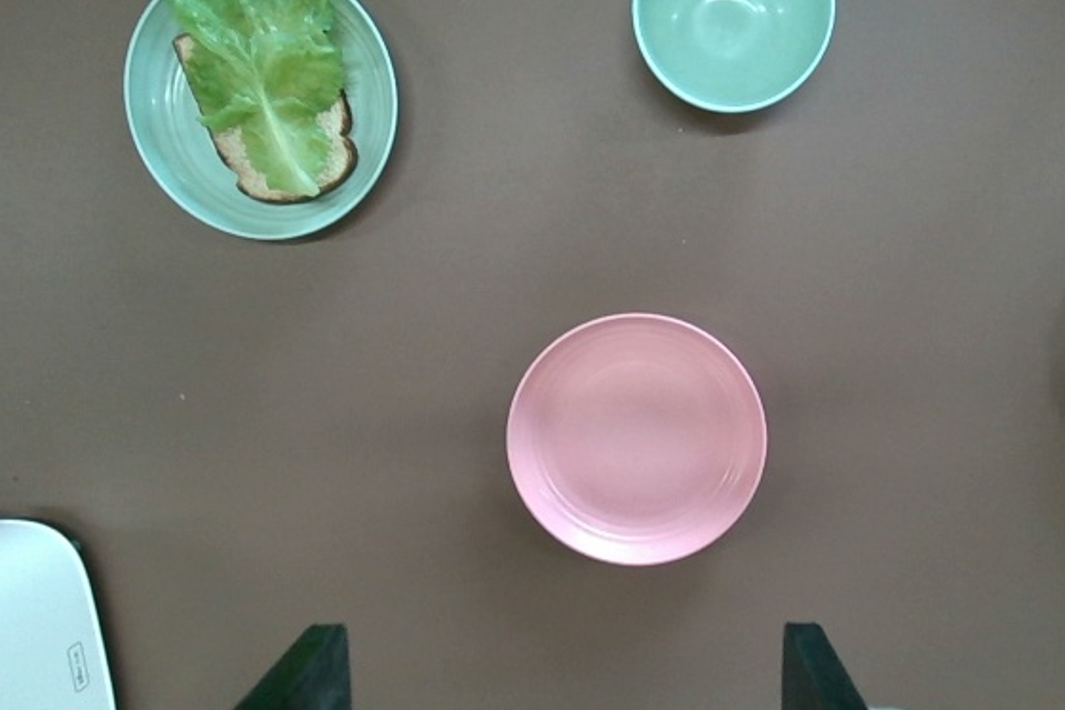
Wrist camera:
The width of the pink plate is 19.7 cm.
The z-distance from the camera to the pink plate is 58.2 cm.
